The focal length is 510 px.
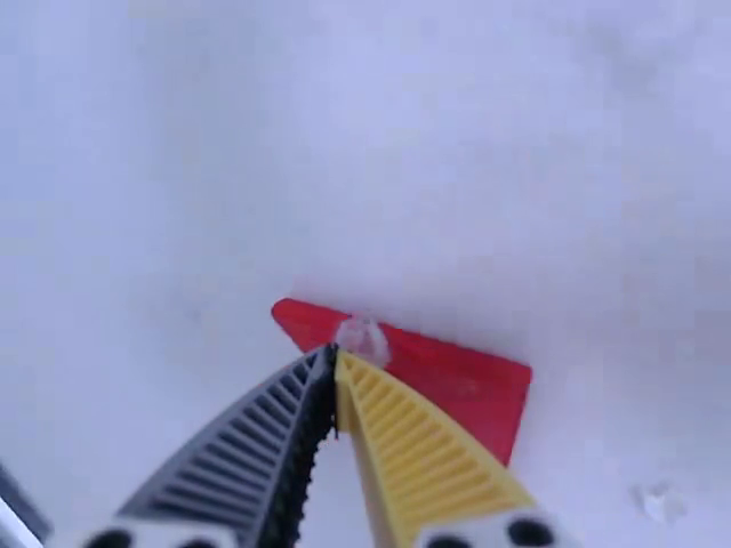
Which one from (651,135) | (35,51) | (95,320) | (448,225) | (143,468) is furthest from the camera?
(143,468)

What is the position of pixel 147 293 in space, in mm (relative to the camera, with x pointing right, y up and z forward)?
(-74, -6, 177)

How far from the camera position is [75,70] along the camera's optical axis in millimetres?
143

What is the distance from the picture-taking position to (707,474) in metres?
0.12

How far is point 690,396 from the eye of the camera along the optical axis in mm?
112

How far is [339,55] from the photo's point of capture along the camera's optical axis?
110mm

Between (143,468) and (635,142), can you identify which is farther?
(143,468)

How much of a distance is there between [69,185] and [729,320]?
184mm

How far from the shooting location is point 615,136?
96 millimetres

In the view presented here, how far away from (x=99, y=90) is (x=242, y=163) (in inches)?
1.87

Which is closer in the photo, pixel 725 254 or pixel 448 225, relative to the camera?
pixel 725 254

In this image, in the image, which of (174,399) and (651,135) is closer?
(651,135)

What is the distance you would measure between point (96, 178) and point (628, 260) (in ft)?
0.49

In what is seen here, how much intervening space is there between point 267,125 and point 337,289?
0.05 metres

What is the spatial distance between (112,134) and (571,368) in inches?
5.46

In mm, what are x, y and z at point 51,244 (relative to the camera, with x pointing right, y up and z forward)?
(-113, 11, 186)

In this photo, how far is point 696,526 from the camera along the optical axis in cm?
12.6

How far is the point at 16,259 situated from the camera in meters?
0.20

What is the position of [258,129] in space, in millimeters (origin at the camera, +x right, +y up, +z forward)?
(-26, 36, 128)

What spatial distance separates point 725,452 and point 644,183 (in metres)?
0.07

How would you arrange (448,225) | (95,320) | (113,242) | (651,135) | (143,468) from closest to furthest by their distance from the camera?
(651,135) → (448,225) → (113,242) → (95,320) → (143,468)

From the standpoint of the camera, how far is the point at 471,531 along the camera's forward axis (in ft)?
0.25

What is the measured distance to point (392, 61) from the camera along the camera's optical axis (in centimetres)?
10.6
